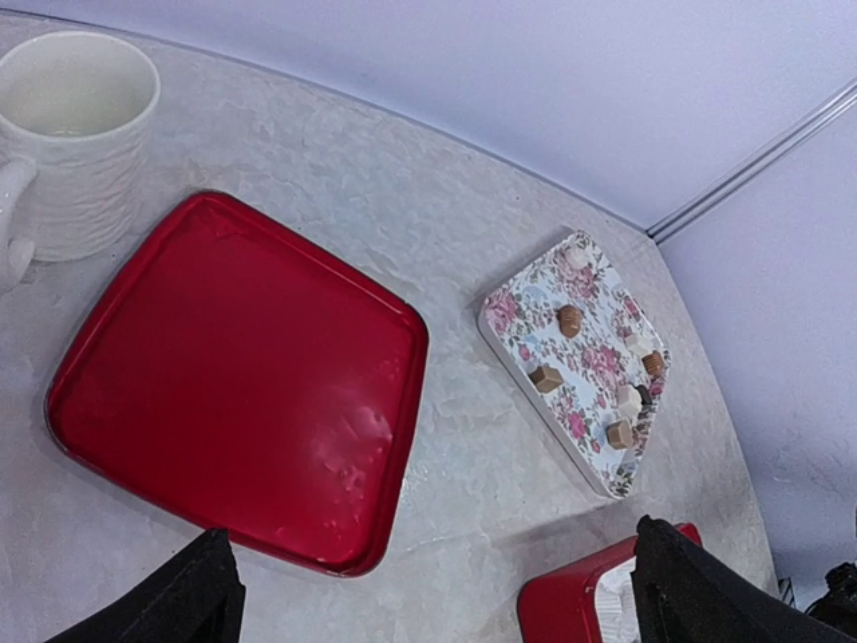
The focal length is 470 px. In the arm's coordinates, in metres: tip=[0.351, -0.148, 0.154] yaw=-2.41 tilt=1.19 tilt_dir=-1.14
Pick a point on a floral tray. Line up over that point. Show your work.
Floral tray: pixel (518, 327)
Spot straight below the gripper: (251, 581)
Error right in the image ≈ 0.197 m
Error up in the image ≈ 0.224 m
Image right, in the arm's axes = (cos(yaw), sin(yaw)) = (cos(-2.41), sin(-2.41)) = (-0.744, -0.668)
Image up, in the arm's axes = (-sin(yaw), cos(yaw)) = (0.668, -0.744)
Move = error right · image right + error up · image up = 0.197 · (-0.744, -0.668) + 0.224 · (0.668, -0.744) = (0.003, -0.298) m
Target = tip + move = (0.351, -0.148) + (0.003, -0.298) = (0.354, -0.446) m
Distance to move = √(0.003² + (-0.298)²) = 0.298 m
Lined up before the move (within 0.02 m)? 0.298 ≥ 0.02, so no
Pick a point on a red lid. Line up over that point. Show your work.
Red lid: pixel (239, 381)
Spot straight below the gripper: (251, 581)
Error right in the image ≈ -0.022 m
Error up in the image ≈ 0.102 m
Image right, in the arm's axes = (cos(yaw), sin(yaw)) = (cos(-2.41), sin(-2.41)) = (-0.744, -0.668)
Image up, in the arm's axes = (-sin(yaw), cos(yaw)) = (0.668, -0.744)
Move = error right · image right + error up · image up = -0.022 · (-0.744, -0.668) + 0.102 · (0.668, -0.744) = (0.085, -0.061) m
Target = tip + move = (0.351, -0.148) + (0.085, -0.061) = (0.436, -0.209) m
Distance to move = √(0.085² + (-0.061)²) = 0.105 m
Lined up before the move (within 0.02 m)? 0.105 ≥ 0.02, so no
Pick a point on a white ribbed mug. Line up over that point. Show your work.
White ribbed mug: pixel (78, 90)
Spot straight below the gripper: (251, 581)
Error right in the image ≈ -0.175 m
Error up in the image ≈ 0.204 m
Image right, in the arm's axes = (cos(yaw), sin(yaw)) = (cos(-2.41), sin(-2.41)) = (-0.744, -0.668)
Image up, in the arm's axes = (-sin(yaw), cos(yaw)) = (0.668, -0.744)
Move = error right · image right + error up · image up = -0.175 · (-0.744, -0.668) + 0.204 · (0.668, -0.744) = (0.266, -0.035) m
Target = tip + move = (0.351, -0.148) + (0.266, -0.035) = (0.617, -0.183) m
Distance to move = √(0.266² + (-0.035)²) = 0.268 m
Lined up before the move (within 0.02 m)? 0.268 ≥ 0.02, so no
